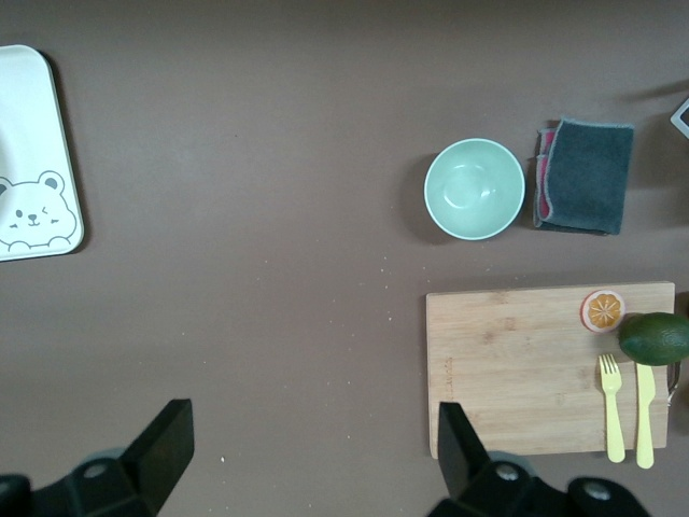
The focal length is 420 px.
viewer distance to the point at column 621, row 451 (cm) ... 57
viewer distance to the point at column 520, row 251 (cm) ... 56
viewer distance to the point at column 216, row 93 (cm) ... 54
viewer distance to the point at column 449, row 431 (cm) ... 13
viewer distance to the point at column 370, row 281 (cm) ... 57
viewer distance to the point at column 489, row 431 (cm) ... 58
